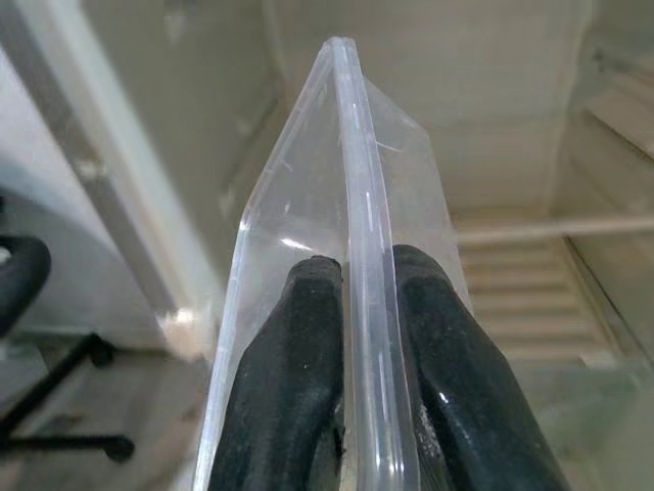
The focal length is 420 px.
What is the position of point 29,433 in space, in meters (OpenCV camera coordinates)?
(-0.685, 0.448, 0.959)

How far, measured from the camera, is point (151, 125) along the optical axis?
22.0 cm

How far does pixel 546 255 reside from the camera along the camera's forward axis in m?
0.514

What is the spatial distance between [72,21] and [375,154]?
157 mm

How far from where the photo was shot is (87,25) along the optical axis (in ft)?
0.579

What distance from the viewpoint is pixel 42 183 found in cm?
82.2

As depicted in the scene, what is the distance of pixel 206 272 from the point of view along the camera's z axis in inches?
10.89

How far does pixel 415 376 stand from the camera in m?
0.062

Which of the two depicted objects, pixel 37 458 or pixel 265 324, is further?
pixel 37 458

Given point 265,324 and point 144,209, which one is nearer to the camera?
point 265,324

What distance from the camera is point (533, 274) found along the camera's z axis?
0.492 m

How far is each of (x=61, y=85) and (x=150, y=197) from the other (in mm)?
66

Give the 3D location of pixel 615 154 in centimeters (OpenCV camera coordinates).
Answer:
(31.7, -9.3, 44.4)

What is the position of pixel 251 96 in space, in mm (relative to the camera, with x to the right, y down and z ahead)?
(-67, -132, 379)

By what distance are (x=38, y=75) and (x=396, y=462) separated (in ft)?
0.682

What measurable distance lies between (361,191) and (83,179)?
0.181 m

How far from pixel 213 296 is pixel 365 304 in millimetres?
229

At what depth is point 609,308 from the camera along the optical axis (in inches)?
17.45

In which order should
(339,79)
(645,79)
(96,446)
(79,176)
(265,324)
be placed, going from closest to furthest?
(265,324) < (339,79) < (79,176) < (645,79) < (96,446)

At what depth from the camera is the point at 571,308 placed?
450 mm

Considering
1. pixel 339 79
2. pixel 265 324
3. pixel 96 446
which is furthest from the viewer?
pixel 96 446

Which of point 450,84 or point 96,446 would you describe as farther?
point 96,446
